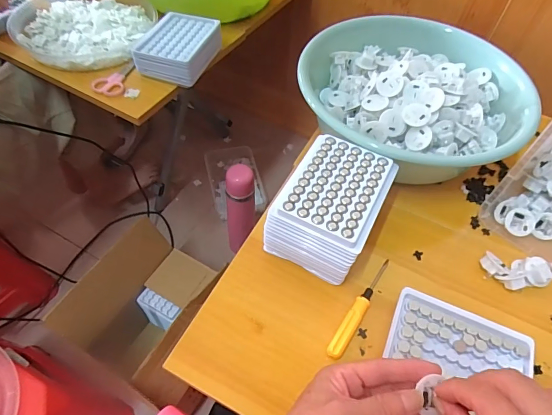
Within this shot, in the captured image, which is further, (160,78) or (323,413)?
(160,78)

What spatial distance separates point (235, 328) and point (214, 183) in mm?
693

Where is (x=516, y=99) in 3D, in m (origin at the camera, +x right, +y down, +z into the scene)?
(0.307, -0.138, 0.488)

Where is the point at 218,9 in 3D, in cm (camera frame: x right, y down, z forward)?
(-9.8, -33.9, 65.2)

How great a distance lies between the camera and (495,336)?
0.371 metres

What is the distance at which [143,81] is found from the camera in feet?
1.901

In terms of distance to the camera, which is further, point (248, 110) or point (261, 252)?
point (248, 110)

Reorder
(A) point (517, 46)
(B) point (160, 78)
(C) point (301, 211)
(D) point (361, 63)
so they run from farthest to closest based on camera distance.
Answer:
(A) point (517, 46) > (B) point (160, 78) > (D) point (361, 63) > (C) point (301, 211)

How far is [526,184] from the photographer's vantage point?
475mm

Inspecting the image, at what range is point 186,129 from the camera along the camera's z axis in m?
1.137

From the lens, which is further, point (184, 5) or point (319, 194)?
point (184, 5)

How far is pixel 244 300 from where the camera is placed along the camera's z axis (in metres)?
0.403

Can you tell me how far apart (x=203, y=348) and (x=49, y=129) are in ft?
1.682

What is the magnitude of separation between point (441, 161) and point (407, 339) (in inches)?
8.23

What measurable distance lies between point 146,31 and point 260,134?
21.88 inches

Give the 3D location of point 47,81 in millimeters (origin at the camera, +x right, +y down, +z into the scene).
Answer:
(-365, -201, 606)

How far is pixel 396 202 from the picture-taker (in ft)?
1.595

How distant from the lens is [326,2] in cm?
83.0

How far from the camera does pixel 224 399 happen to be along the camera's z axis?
34.9 cm

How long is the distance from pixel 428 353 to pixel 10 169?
65.5 cm

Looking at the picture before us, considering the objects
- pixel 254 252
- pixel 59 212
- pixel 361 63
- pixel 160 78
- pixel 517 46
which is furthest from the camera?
pixel 59 212

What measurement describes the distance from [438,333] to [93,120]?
68.9cm

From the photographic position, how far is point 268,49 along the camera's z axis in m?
0.987
